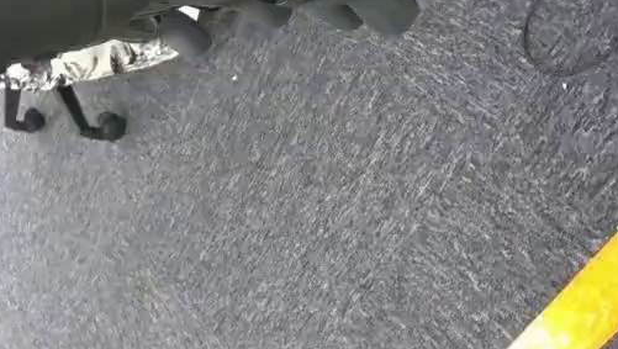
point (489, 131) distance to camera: 63.6 cm
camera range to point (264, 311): 81.8 cm
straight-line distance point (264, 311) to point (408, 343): 24.9 cm
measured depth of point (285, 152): 83.6 cm
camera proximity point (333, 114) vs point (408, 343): Point (408, 343)
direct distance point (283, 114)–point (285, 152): 6.4 cm
